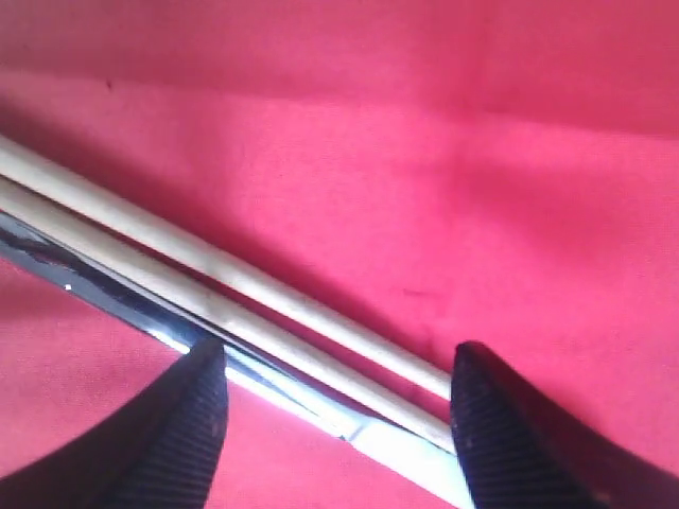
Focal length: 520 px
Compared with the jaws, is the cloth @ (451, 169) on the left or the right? right
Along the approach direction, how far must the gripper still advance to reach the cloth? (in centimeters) 2.7
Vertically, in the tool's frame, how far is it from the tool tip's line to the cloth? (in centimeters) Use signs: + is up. 4.3
